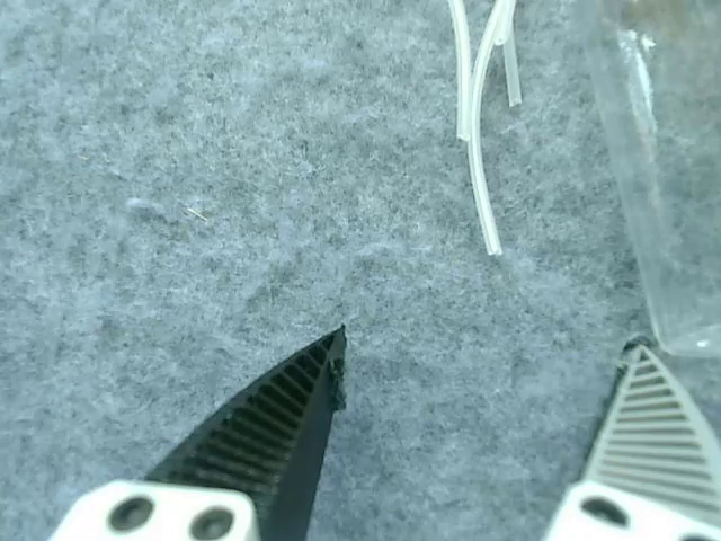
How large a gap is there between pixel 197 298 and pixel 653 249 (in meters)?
0.12

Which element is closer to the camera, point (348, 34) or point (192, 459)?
point (192, 459)

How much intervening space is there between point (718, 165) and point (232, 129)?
0.13m

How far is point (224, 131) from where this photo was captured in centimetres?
14.2

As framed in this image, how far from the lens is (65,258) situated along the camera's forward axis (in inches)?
5.70

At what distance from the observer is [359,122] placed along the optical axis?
0.453 ft

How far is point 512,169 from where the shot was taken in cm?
13.3

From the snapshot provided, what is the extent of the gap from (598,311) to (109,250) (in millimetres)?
132

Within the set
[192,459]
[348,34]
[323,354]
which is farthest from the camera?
[348,34]

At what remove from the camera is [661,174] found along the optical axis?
0.13 metres

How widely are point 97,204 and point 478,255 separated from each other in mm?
107

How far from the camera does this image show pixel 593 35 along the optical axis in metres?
0.13

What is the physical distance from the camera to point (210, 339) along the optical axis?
140 millimetres

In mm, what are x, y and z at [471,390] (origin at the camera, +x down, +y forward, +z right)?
(31, 131, 29)

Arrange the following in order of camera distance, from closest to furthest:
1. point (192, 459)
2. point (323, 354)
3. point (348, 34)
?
point (192, 459), point (323, 354), point (348, 34)

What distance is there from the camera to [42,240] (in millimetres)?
146

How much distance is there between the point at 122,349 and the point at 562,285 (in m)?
0.12

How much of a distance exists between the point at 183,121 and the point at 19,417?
0.312 feet

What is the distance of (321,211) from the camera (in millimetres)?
138

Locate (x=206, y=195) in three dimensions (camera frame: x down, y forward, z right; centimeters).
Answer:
(-2.1, 14.2, -4.2)

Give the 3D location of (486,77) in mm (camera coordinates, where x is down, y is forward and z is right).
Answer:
(-51, 135, 34)
